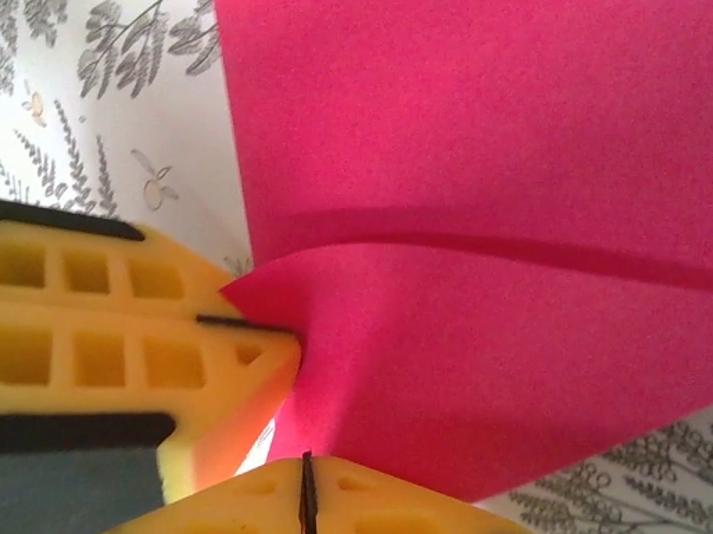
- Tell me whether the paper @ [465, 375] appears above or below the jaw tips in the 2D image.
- above
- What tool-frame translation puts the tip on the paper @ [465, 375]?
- right by 0.024 meters, up by 0.022 meters, back by 0.001 meters
